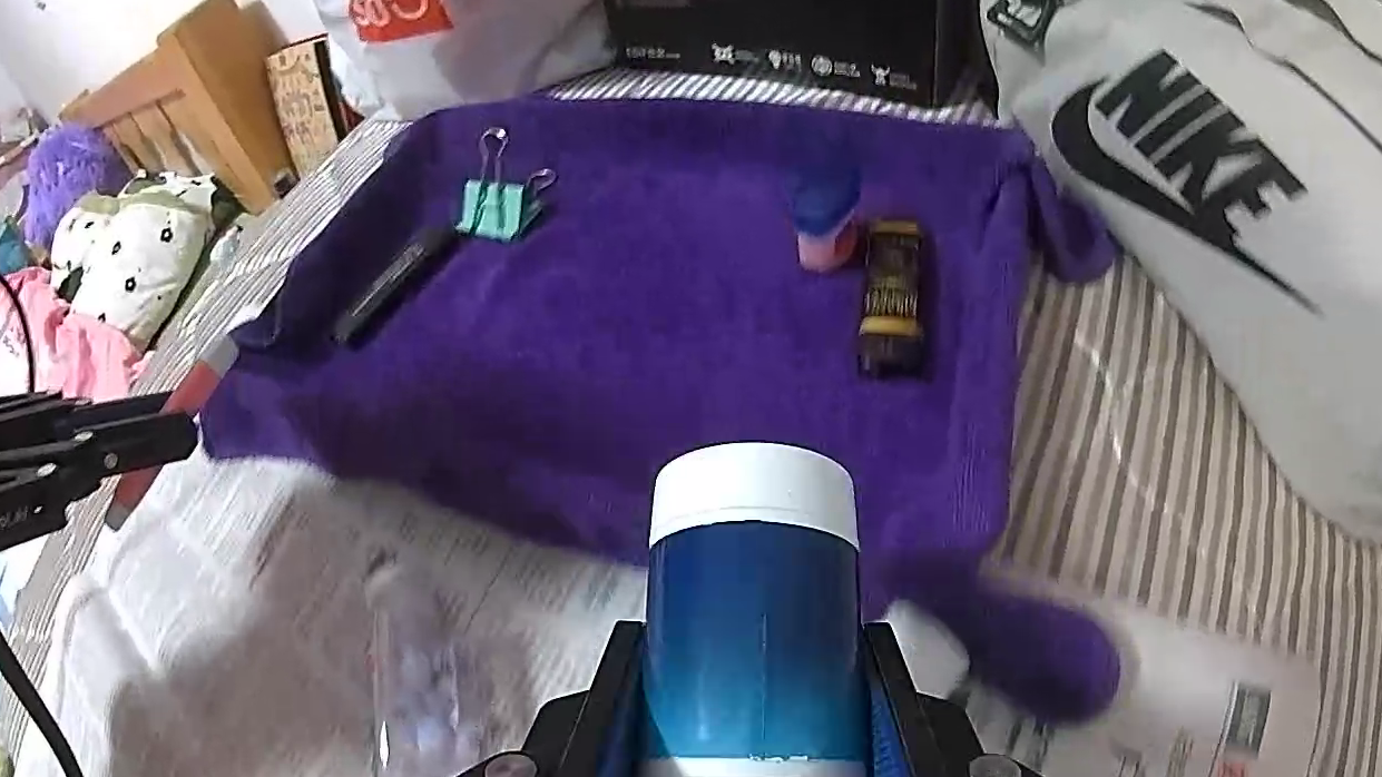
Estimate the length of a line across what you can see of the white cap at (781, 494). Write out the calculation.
True size ≈ 3.2 cm
Edge pixels: (654, 493), (853, 495)
Apparent size = √((853 − 654)² + (495 − 493)²) = 199 px
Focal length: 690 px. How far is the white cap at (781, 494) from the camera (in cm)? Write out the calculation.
Depth = focal length × true size ÷ apparent size = 690 × 3.2 ÷ 199 = 11.1 cm
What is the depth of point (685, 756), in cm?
9.0
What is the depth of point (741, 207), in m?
0.296
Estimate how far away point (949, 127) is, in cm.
26.1
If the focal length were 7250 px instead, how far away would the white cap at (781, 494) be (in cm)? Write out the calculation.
Depth = focal length × true size ÷ apparent size = 7250 × 3.2 ÷ 199 = 116.6 cm
